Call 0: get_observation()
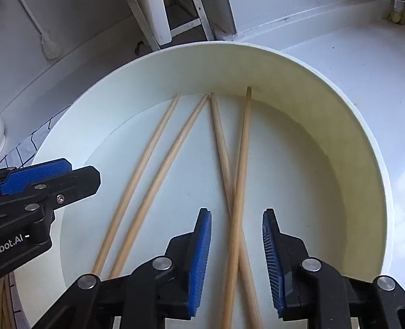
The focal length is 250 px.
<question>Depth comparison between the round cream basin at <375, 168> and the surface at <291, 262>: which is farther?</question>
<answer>I think the round cream basin at <375, 168>.</answer>
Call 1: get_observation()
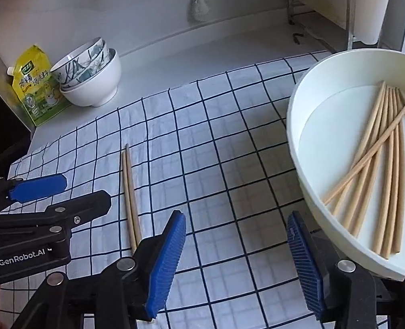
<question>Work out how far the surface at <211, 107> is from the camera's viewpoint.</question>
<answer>Close to 35.7 cm.</answer>
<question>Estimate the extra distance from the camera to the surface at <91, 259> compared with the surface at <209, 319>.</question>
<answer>By about 6.9 cm.</answer>
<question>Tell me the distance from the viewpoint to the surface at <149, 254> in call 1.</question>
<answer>It's roughly 8.8 cm from the lens.</answer>
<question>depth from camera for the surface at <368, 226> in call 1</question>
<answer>Approximately 18.0 cm.</answer>
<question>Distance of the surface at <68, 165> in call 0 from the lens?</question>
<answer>Around 16.6 cm.</answer>
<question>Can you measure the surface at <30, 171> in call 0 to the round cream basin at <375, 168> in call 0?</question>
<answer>Best guess: 21.2 cm.</answer>
